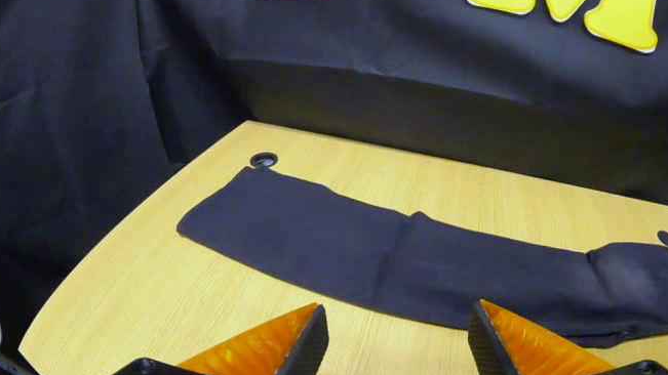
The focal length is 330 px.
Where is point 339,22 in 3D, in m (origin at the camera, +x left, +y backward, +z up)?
(0.006, -0.495, 0.317)

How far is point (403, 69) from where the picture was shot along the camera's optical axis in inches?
19.94

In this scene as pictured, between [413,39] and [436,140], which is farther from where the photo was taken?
[436,140]

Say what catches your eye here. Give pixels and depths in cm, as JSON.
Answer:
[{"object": "jeans", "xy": [411, 265], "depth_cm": 39.6}, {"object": "cuffs", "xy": [217, 209], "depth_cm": 48.1}]

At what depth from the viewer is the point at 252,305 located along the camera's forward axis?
13.88 inches

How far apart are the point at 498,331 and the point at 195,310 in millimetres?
342

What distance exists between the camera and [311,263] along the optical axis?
404 mm

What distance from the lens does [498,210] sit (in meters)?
0.502

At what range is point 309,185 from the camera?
1.793 ft

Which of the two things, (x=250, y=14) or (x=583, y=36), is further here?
(x=250, y=14)

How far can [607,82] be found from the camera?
0.370m

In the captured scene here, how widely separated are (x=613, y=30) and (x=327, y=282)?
59.6 centimetres

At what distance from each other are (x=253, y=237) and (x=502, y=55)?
48.1 centimetres

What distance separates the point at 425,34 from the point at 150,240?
551 mm

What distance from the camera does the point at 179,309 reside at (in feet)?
1.109

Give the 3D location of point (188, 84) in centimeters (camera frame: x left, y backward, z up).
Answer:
(37.3, -72.1, 27.7)

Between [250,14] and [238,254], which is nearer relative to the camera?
[238,254]

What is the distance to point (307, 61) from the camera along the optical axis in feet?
1.838
